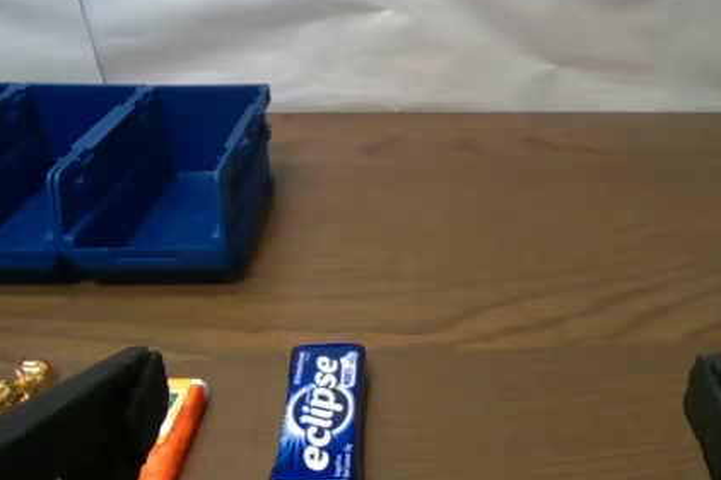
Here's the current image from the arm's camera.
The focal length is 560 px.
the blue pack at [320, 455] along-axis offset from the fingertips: 3.2in
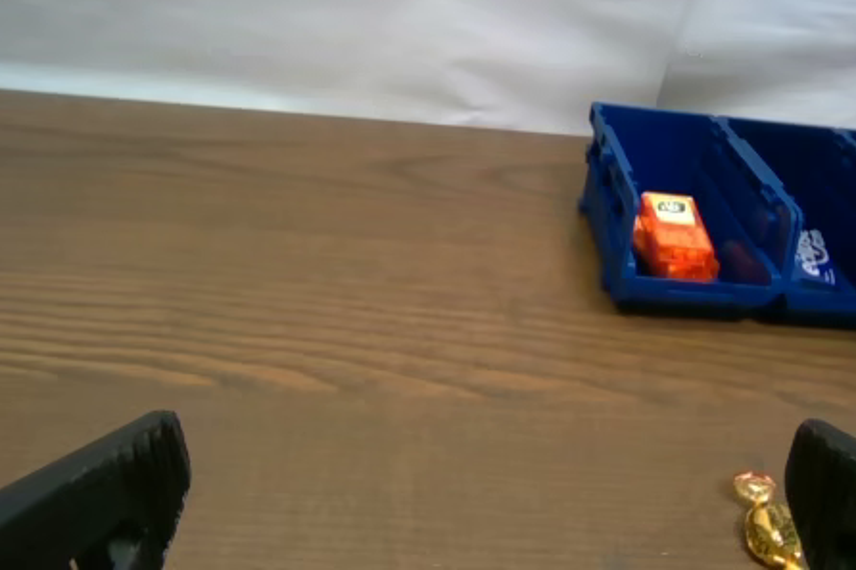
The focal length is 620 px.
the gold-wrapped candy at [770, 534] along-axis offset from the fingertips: 4.5in
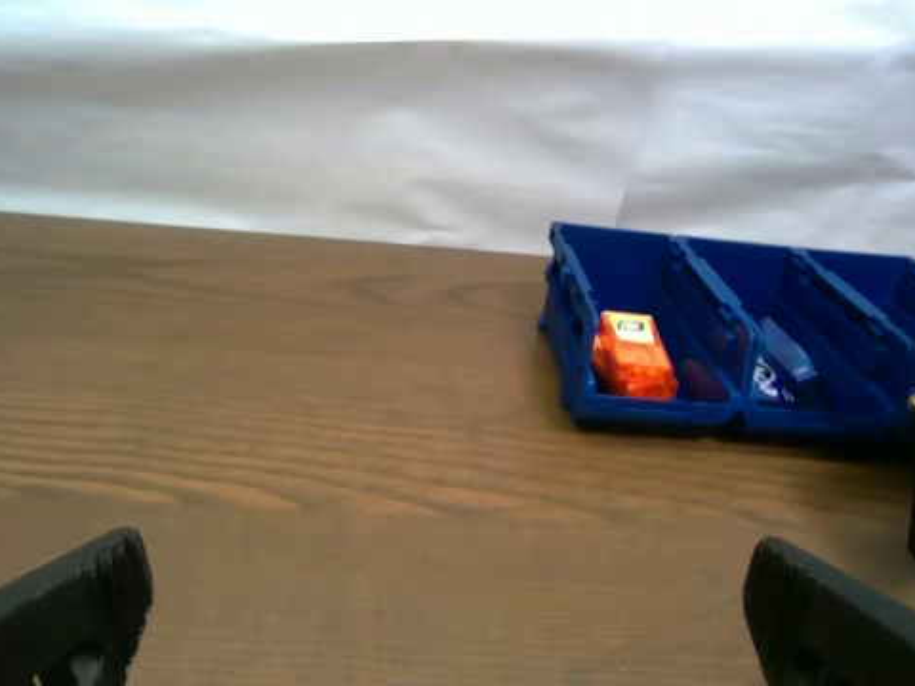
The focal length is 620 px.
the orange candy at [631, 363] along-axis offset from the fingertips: 11.0in
